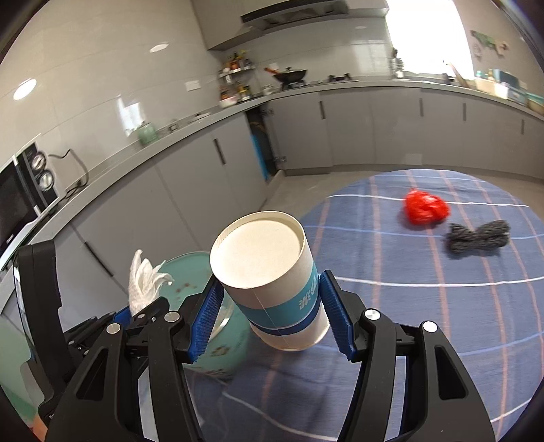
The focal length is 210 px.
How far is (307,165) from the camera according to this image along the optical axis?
6.007ft

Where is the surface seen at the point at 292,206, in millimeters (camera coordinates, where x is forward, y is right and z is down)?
(1548, 172, -126)

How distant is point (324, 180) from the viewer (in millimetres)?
1745

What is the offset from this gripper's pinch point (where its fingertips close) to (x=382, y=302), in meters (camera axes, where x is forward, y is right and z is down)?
(0.076, 0.130, 0.055)

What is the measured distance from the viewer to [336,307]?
0.292 ft

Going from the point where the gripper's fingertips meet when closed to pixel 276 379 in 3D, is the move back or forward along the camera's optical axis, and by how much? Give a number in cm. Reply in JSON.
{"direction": "forward", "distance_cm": 3.3}

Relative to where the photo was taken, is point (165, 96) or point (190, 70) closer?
point (165, 96)

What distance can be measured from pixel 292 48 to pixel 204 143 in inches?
63.43

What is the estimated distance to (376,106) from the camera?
1.269 metres

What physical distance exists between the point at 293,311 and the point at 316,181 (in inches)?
68.91

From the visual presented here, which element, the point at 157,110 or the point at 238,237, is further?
the point at 157,110

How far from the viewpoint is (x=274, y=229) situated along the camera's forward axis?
114 millimetres

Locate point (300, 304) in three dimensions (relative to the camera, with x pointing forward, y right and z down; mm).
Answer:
(106, 17, 43)

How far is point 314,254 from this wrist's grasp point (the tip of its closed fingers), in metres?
0.169

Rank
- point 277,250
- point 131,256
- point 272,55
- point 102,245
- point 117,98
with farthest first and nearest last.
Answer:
1. point 272,55
2. point 117,98
3. point 131,256
4. point 102,245
5. point 277,250

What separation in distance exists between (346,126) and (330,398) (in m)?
1.728

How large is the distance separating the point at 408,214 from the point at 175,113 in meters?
1.689

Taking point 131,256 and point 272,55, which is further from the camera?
point 272,55

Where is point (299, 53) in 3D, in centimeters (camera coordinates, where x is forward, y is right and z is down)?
(158.7, 30.9, -170.5)

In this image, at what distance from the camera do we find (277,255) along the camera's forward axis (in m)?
0.100

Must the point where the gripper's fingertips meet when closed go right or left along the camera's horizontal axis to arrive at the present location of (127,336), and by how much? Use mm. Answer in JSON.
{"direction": "left", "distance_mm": 60}

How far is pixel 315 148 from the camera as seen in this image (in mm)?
1692

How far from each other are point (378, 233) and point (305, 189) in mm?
1440

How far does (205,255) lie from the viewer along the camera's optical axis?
38.6cm

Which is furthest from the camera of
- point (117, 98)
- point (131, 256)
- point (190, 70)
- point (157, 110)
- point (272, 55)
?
point (272, 55)

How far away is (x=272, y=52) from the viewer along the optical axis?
5.427 ft

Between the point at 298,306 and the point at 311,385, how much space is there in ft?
0.377
